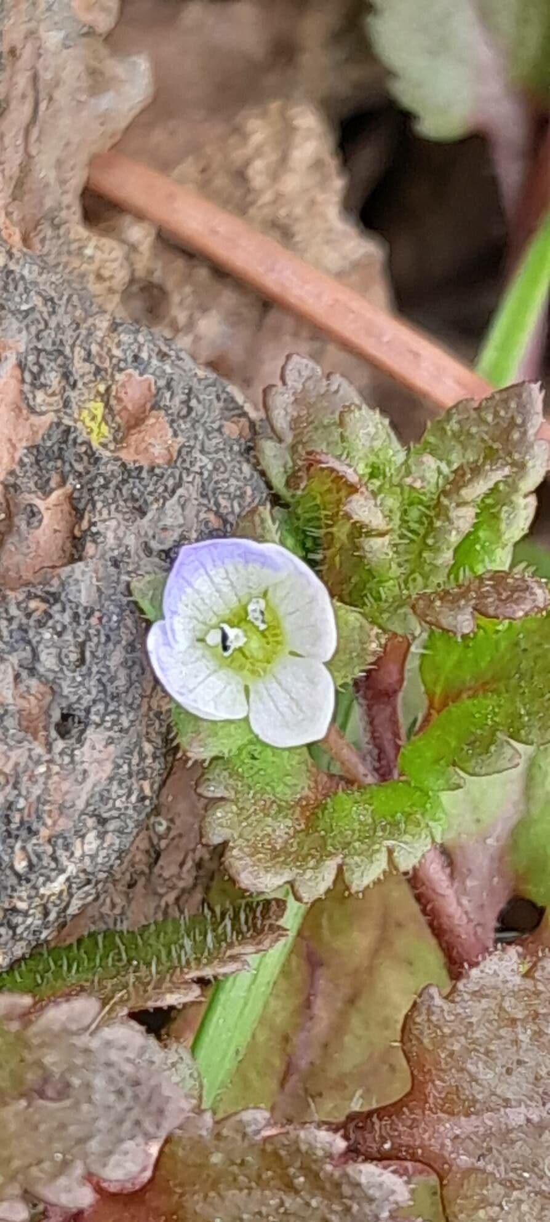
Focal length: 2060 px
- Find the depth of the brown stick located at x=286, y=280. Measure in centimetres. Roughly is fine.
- 7 centimeters
